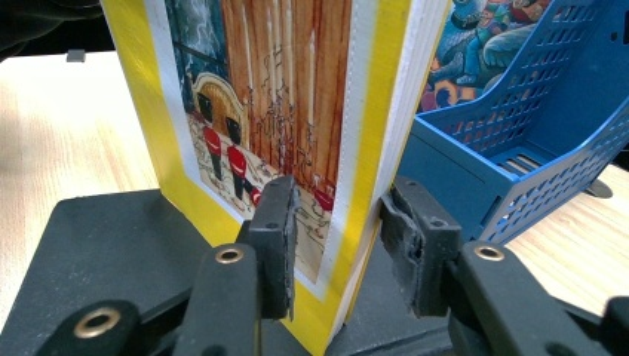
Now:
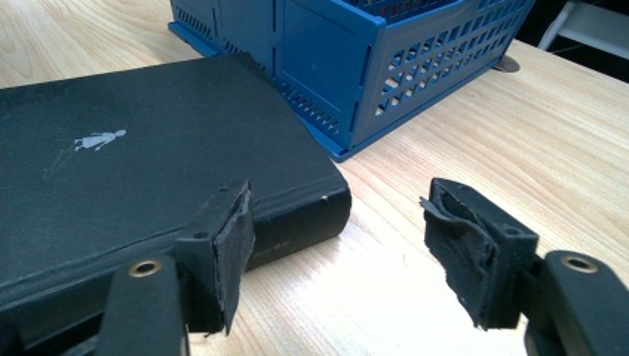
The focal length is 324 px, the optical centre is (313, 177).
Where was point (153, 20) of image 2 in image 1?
hidden
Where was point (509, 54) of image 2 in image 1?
[602, 178]
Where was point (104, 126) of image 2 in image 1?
hidden
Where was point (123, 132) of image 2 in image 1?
hidden
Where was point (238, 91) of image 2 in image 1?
hidden
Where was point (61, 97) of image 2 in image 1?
hidden
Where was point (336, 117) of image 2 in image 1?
hidden
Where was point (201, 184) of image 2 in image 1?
hidden
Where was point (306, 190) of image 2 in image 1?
[436, 333]
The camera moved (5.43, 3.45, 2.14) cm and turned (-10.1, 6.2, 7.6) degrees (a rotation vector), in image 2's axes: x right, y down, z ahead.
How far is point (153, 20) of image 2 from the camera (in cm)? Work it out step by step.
In image 1: hidden, so can't triangulate
Estimated depth ~ 34.5 cm
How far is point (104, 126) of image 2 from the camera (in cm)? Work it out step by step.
In image 1: hidden, so can't triangulate
Estimated depth ~ 17.1 cm
